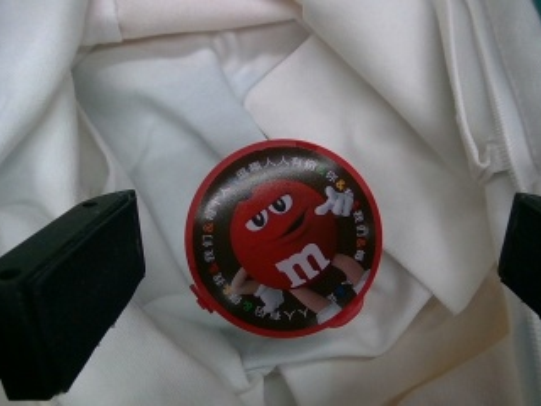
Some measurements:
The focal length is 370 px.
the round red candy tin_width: 6.3 cm
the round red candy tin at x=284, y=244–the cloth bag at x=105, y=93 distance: 13.6 cm
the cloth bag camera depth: 18.7 cm
